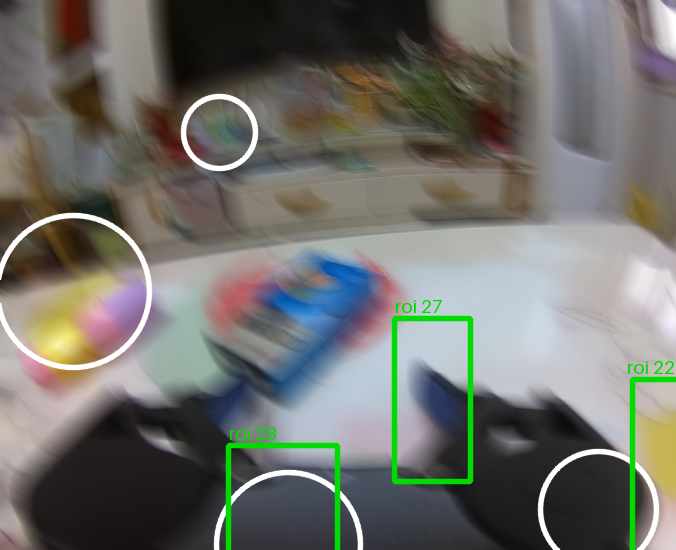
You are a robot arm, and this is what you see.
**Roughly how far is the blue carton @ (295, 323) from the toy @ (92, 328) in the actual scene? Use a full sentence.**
The toy @ (92, 328) lies at a distance from the blue carton @ (295, 323) of about 155 mm.

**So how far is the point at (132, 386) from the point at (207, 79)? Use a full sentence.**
Between the point at (132, 386) and the point at (207, 79), the distance is 1410 mm.

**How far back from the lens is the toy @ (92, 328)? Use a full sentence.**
Seen from the camera, the toy @ (92, 328) lies at a depth of 178 mm.

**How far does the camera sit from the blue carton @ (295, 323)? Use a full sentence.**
Seen from the camera, the blue carton @ (295, 323) lies at a depth of 154 mm.

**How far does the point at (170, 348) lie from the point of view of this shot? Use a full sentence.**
The range from the camera to the point at (170, 348) is 194 mm.

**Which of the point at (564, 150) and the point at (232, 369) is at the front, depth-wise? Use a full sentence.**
Of the point at (564, 150) and the point at (232, 369), nearest the camera position is the point at (232, 369).

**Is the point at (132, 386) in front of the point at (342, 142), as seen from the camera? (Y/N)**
Y.

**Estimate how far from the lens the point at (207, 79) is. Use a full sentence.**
The image puts the point at (207, 79) at a depth of 1137 mm.

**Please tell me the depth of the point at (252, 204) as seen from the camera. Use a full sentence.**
The distance between the lens and the point at (252, 204) is 1151 mm.

